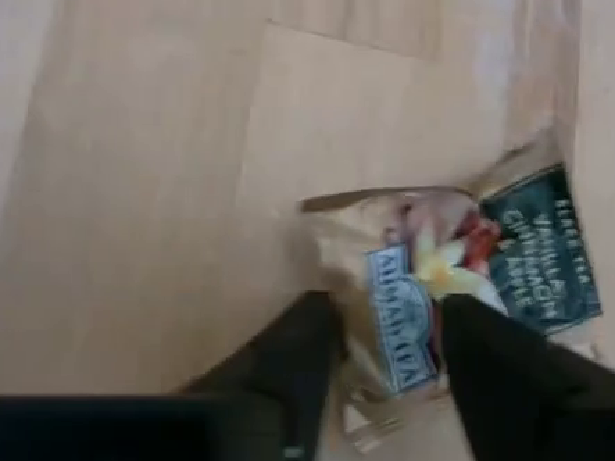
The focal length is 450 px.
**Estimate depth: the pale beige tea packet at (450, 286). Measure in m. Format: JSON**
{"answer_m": 0.093}

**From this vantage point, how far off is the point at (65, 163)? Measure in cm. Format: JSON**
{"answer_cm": 9.0}

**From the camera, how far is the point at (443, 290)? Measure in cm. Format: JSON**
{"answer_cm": 9.3}

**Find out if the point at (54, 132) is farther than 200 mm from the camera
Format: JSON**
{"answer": false}

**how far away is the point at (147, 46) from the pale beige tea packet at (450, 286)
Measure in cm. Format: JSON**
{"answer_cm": 8.0}

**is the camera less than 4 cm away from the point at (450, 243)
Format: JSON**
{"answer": false}

